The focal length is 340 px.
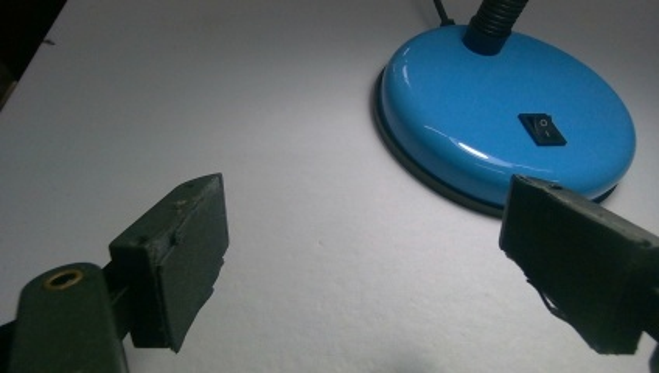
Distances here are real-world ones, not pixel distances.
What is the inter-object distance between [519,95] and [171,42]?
21.4cm

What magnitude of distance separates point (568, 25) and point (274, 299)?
0.329 meters

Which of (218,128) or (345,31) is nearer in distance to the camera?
(218,128)

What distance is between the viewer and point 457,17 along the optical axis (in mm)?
272

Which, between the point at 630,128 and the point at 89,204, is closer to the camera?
the point at 89,204

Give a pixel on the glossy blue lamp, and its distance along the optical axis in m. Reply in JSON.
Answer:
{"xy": [505, 125], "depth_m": 0.164}

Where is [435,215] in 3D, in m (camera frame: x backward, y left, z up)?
(-0.157, -0.050, -0.014)

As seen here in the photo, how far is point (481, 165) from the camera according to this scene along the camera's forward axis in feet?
0.499

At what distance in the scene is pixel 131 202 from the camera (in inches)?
5.70

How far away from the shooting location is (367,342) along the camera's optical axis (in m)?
0.120

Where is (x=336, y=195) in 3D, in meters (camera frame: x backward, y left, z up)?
(-0.158, -0.004, -0.004)

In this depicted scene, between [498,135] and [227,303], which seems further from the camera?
[498,135]

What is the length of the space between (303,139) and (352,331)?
0.322 ft

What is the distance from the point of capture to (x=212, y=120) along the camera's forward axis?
180mm

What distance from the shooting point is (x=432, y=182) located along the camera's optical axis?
0.163m

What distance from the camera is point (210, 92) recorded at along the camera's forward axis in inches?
7.60

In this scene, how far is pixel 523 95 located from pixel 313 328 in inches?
6.22

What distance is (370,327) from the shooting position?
0.405 feet
